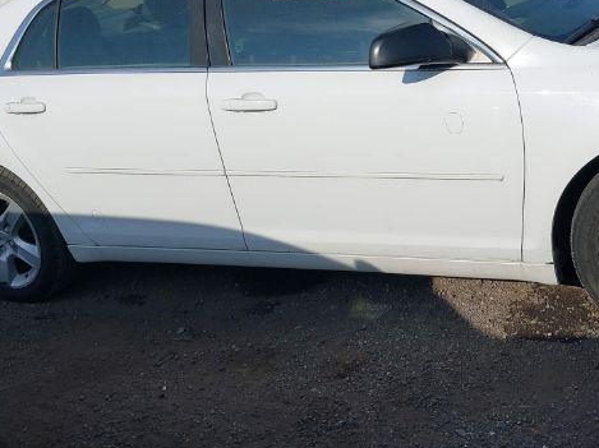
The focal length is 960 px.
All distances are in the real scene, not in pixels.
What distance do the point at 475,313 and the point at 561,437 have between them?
97 cm

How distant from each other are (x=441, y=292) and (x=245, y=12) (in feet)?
4.91

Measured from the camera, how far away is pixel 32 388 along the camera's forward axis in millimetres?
4194

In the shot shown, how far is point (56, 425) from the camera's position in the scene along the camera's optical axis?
386cm

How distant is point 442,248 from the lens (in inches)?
148

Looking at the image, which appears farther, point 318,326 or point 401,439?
point 318,326

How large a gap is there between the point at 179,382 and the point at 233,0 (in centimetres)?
160

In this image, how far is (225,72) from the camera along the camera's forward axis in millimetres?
3994

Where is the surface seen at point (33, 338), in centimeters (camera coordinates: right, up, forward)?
(-124, -54, 468)

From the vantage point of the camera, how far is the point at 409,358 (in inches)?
149

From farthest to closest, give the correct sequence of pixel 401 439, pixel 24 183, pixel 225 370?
pixel 24 183 → pixel 225 370 → pixel 401 439

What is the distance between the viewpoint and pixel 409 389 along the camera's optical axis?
3581mm

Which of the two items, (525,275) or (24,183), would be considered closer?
(525,275)

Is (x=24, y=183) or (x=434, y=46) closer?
(x=434, y=46)

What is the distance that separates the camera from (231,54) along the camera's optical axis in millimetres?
4013

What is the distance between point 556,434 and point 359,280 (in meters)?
1.57

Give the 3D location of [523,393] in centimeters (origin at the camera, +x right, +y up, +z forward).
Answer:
(80, -61, 340)

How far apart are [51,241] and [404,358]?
195 cm

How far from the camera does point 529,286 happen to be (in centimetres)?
417

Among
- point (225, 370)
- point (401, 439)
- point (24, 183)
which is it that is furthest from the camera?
point (24, 183)

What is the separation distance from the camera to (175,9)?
420 cm

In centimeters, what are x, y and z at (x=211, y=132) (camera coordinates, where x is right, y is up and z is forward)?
(-37, 39, 404)

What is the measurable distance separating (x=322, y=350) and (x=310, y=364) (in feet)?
0.35
